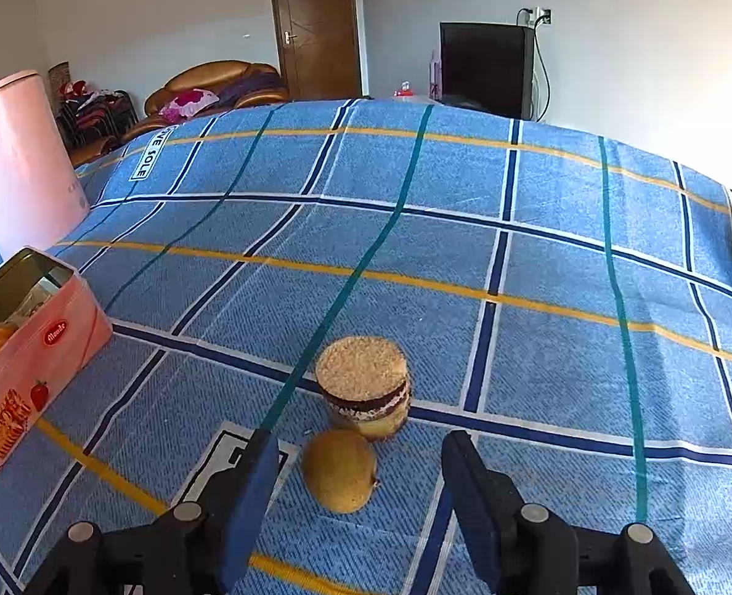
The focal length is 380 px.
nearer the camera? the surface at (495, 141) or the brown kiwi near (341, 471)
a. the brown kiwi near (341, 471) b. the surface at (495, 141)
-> a. the brown kiwi near (341, 471)
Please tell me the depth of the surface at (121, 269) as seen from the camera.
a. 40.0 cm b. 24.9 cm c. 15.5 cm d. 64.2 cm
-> b. 24.9 cm
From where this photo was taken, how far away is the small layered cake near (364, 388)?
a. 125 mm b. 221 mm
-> a. 125 mm
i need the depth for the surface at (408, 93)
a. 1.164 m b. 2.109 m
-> b. 2.109 m
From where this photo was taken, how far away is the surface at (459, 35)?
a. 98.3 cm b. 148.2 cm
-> b. 148.2 cm
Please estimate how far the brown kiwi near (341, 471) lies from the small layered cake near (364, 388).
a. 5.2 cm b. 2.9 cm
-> b. 2.9 cm
